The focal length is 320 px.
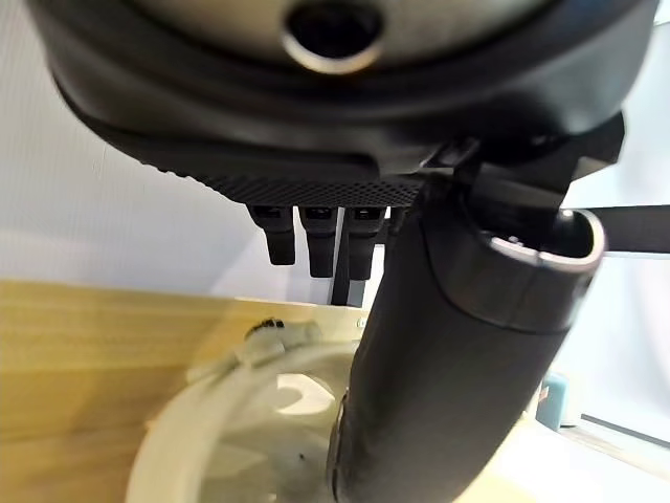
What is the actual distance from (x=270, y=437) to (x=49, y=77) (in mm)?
222

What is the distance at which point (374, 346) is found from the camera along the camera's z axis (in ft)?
0.23

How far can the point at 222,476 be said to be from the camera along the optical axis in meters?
0.14

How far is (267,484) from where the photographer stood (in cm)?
14.5

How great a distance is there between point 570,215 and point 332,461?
0.10 meters

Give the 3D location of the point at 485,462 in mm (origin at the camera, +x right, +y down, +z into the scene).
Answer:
(31, 47, 74)

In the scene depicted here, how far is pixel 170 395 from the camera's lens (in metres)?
0.17

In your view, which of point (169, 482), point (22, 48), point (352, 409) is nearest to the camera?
point (352, 409)

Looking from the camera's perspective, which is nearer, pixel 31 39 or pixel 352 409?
pixel 352 409

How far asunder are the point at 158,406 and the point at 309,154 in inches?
6.89

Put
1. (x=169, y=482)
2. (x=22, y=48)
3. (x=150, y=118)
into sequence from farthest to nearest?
(x=22, y=48)
(x=169, y=482)
(x=150, y=118)

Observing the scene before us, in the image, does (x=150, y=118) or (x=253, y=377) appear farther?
(x=253, y=377)

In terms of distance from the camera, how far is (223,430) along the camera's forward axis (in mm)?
150

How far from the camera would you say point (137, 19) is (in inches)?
1.53

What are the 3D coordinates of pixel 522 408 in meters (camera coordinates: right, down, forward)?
(0.035, 0.030, 0.065)

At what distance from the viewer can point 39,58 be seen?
0.528 ft

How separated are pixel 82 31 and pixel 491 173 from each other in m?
0.06

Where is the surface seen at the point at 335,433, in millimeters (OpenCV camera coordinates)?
(-5, 58, 109)

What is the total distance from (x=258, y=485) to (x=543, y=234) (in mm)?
156

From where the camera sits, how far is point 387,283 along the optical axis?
6.7 centimetres

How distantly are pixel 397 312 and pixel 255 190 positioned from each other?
0.05 meters

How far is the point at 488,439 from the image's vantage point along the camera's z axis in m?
0.07

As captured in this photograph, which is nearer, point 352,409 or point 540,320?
point 540,320
